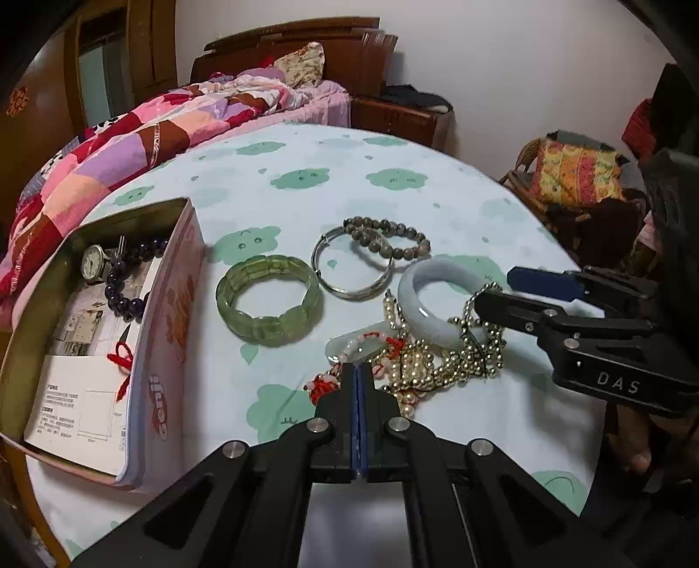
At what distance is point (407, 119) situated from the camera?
1228 millimetres

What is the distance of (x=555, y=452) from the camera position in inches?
4.15

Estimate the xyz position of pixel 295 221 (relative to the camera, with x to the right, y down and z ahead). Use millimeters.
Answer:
(-50, -70, 226)

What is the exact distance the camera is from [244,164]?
290mm

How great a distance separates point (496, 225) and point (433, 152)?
179 mm

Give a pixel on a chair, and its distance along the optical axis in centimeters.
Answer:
(528,155), 87.5 centimeters

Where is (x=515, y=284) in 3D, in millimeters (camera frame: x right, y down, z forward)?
(120, -12, 171)

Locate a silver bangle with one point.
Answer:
(353, 271)

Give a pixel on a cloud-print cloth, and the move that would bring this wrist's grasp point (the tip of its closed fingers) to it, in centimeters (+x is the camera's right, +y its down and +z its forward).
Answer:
(305, 144), offset (-6.6, -25.5, 19.8)

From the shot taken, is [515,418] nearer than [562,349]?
No

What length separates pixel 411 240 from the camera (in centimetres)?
21.9

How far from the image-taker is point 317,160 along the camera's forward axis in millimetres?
298

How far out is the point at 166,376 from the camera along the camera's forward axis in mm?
108

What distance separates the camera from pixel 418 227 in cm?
23.0

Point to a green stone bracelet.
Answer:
[268, 299]

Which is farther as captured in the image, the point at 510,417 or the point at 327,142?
the point at 327,142

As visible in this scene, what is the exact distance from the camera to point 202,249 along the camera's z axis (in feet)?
0.636

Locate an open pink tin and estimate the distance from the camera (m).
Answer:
(166, 323), 0.118 m

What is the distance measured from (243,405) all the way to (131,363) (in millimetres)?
78

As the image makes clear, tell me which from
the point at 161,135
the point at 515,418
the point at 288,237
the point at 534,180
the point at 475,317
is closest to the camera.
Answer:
the point at 515,418

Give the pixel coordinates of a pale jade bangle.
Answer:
(441, 301)

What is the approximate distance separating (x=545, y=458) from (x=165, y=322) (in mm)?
225
